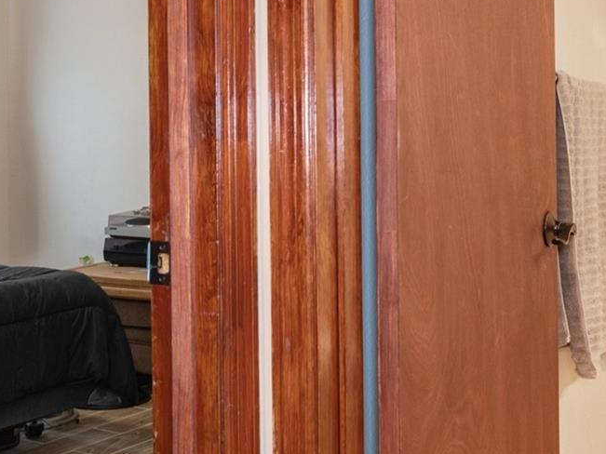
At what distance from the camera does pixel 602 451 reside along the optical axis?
2421 mm

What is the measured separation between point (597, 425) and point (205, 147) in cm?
164

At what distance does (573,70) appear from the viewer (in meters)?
2.17

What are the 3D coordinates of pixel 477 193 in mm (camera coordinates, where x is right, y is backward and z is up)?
(265, -1409, 52)

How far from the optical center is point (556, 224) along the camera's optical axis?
1693 millimetres

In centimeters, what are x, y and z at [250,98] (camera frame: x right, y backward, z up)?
(-6, -109, 15)

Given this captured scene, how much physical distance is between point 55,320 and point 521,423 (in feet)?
6.53

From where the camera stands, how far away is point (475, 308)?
1.41 metres

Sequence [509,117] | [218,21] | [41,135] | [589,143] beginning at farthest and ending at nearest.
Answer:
1. [41,135]
2. [589,143]
3. [509,117]
4. [218,21]

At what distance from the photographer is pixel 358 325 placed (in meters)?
1.21

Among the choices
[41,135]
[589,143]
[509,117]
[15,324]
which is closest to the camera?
[509,117]

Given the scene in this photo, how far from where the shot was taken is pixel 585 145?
201 cm

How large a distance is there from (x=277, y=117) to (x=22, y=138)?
179 inches

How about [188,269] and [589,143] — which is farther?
[589,143]

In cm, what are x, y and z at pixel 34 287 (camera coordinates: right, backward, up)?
(-92, -312, -21)

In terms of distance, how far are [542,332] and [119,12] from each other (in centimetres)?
379

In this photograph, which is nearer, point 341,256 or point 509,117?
point 341,256

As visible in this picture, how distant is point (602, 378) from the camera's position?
240 cm

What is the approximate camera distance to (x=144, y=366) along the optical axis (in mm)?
4057

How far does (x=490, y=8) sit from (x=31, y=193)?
4.32m

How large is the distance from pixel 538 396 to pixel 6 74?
4.41 metres

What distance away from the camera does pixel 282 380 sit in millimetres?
1125

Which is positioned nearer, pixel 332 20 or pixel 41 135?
pixel 332 20
